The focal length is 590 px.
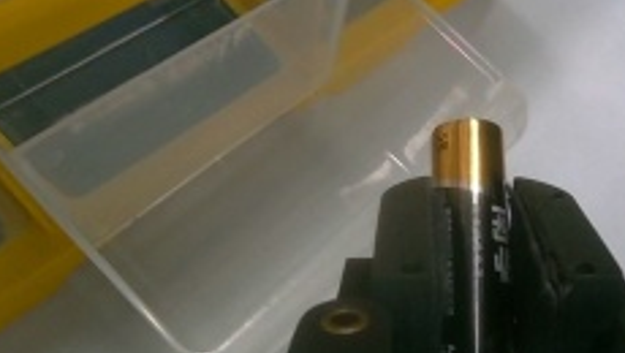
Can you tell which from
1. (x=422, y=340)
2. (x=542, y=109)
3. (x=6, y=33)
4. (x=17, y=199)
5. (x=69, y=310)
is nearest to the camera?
(x=422, y=340)

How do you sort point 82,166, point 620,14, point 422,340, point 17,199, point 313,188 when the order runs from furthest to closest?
point 620,14, point 313,188, point 17,199, point 82,166, point 422,340

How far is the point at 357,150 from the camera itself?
0.275m

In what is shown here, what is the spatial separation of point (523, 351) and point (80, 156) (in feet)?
0.437

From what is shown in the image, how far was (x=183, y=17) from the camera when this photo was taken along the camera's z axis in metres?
0.274

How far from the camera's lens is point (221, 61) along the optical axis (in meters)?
0.184

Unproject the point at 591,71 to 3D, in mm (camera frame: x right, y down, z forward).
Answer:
(156, -59, 311)

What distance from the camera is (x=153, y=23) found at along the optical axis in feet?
0.888

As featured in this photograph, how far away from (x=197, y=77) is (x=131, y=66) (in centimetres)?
9.5

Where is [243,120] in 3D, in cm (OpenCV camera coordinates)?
(-2.5, -2.1, 23.2)

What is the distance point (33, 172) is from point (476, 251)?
4.53 inches

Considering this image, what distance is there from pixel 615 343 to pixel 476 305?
0.96 inches

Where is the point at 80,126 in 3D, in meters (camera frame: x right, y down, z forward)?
(-0.057, -0.013, 0.162)

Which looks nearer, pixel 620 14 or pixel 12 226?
pixel 12 226

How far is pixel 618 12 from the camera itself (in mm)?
333

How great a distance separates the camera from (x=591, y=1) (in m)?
0.335

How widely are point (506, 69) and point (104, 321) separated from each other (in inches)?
8.82

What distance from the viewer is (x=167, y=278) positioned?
243mm

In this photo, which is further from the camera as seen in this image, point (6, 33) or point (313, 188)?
point (313, 188)

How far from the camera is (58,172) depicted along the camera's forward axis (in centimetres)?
16.9

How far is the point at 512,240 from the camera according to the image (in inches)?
3.37

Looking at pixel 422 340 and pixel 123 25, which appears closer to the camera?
pixel 422 340

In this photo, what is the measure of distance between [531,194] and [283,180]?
0.602ft
